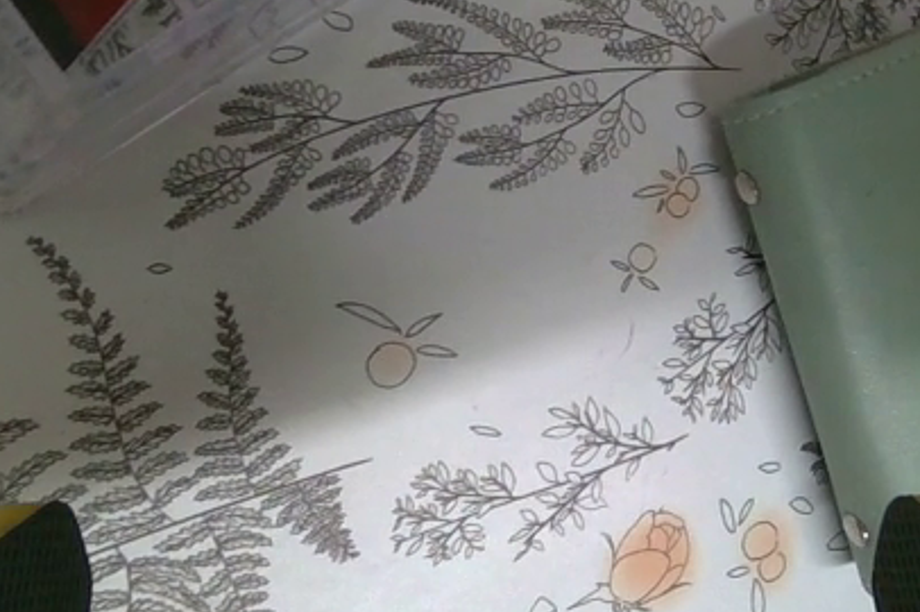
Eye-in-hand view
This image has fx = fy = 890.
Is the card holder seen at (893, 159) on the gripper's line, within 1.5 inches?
No.
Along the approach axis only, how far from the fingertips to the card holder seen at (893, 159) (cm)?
About 8.1 centimetres.
